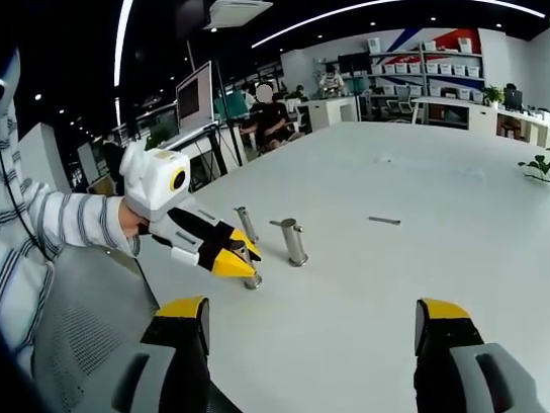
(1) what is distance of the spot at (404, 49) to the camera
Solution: I'd estimate 334.6 centimetres.
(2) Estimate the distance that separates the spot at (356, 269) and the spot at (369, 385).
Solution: About 14.4 centimetres, straight-line.
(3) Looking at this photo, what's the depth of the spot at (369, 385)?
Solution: 12.1 centimetres, roughly.
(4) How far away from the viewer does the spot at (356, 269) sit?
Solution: Somewhere near 24.3 centimetres.
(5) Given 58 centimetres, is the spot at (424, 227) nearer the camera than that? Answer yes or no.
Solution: Yes.
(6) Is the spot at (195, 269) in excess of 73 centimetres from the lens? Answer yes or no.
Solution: No.
